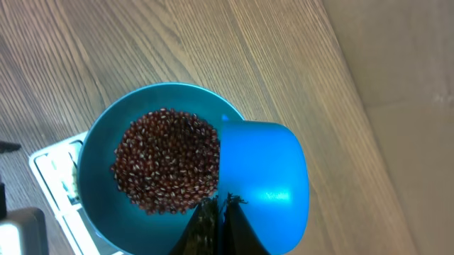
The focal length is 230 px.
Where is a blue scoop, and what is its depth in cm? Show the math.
Pixel: (264, 171)
Endpoints: (219, 185), (308, 190)
Size in pixels = √((308 − 219)² + (190 − 185)²) = 89 px
True size ≈ 3.8 cm
Distance = focal length × true size ÷ size in pixels = 230 × 3.8 ÷ 89 = 9.8 cm
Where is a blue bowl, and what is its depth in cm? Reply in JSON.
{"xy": [142, 234], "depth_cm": 23.4}
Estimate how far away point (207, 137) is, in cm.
27.4
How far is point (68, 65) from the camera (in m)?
0.282
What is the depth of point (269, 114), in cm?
35.3
